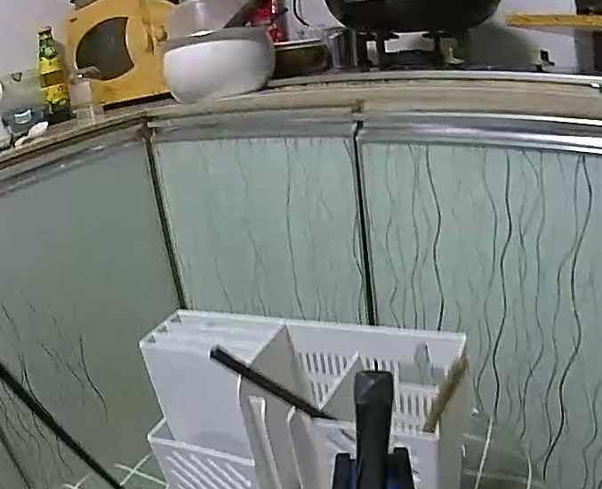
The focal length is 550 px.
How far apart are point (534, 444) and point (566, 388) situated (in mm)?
110

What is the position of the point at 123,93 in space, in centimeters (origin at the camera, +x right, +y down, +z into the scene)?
(-42.6, -37.0, 123.1)

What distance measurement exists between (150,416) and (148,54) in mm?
787

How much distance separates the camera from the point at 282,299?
88.6 cm

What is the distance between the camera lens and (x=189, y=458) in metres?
0.40

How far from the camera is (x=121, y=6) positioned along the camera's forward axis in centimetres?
116.4

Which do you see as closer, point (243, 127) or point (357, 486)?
point (357, 486)

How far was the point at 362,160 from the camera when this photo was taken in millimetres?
696

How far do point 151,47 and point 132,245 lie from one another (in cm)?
47.8

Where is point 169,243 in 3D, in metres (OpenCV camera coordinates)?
(-0.255, -0.008, 1.041)

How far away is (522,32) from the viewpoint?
103.4cm

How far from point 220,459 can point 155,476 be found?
0.18m

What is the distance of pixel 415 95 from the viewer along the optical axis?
0.63m

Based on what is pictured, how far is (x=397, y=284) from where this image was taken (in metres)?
0.72

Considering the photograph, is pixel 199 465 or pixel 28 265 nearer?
pixel 199 465

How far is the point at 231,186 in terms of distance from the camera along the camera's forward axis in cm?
87.1

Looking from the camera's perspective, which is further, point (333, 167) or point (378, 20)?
point (378, 20)
